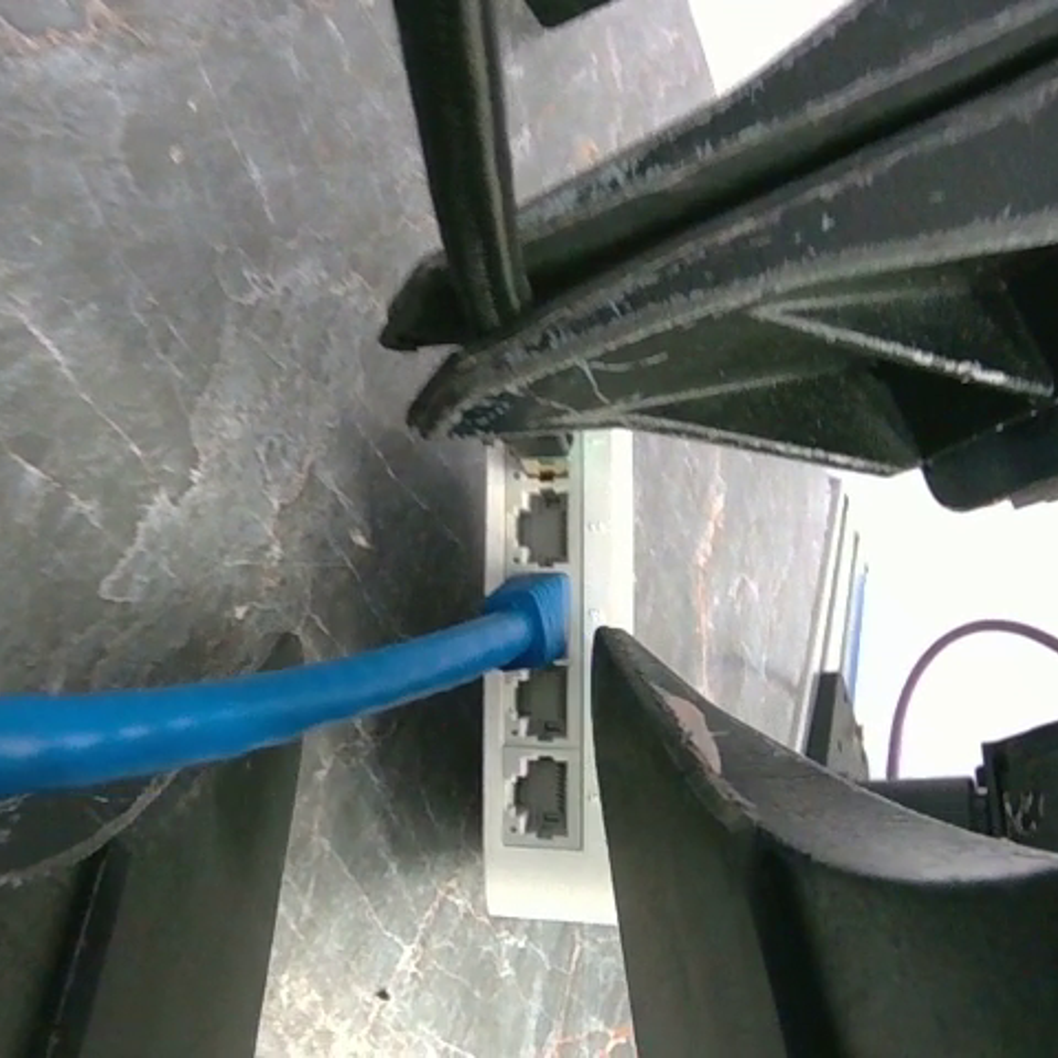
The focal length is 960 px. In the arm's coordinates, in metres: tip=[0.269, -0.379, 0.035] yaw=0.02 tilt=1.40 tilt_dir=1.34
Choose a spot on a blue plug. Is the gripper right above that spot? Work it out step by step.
Blue plug: pixel (534, 620)
Where the gripper would land: (444, 650)
Offset right in the image: about 0.004 m
Offset up in the image: about 0.003 m
Image right, in the arm's axes = (cos(yaw), sin(yaw)) = (cos(0.02), sin(0.02)) = (1.000, 0.020)
Image up, in the arm's axes = (-sin(yaw), cos(yaw)) = (-0.020, 1.000)
Move = offset right * image right + offset up * image up = 0.004 * (1.000, 0.020) + 0.003 * (-0.020, 1.000) = (0.004, 0.003) m
Goal = tip + move = (0.269, -0.379) + (0.004, 0.003) = (0.273, -0.376) m
Distance to move = sqrt(0.004^2 + 0.003^2) = 0.005 m
Lined up (within 0.02 m)? 0.005 < 0.02, so yes
